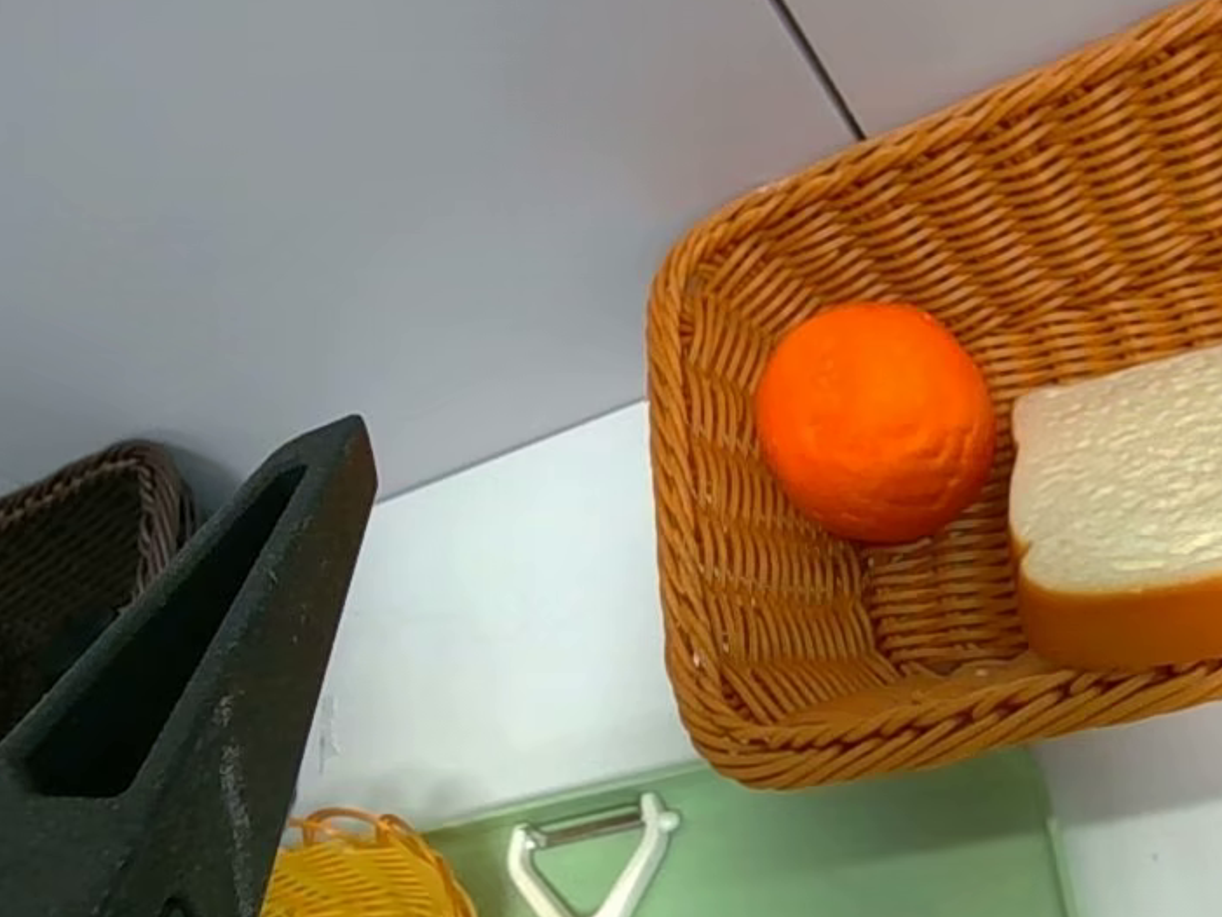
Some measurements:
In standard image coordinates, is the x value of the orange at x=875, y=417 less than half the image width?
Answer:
no
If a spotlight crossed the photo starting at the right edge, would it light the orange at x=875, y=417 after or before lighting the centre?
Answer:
before
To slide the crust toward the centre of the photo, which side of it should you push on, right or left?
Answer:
right
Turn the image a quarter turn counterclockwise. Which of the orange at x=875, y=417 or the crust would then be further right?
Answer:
the crust
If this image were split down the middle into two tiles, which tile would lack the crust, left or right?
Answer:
left
